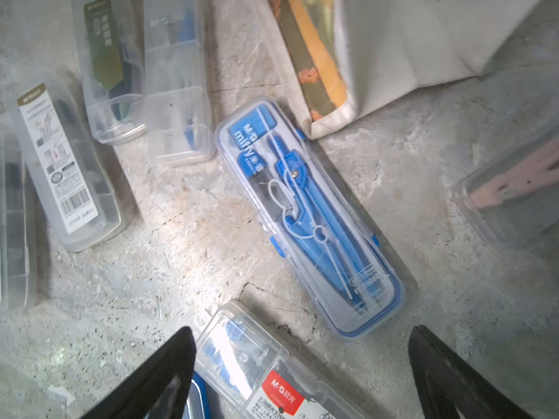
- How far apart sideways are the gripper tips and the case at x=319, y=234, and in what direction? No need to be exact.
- Right by 14 millimetres.
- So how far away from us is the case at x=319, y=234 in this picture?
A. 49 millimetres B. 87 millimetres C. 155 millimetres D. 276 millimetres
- C. 155 millimetres
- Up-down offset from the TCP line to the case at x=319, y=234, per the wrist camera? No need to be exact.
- Up by 4 millimetres.
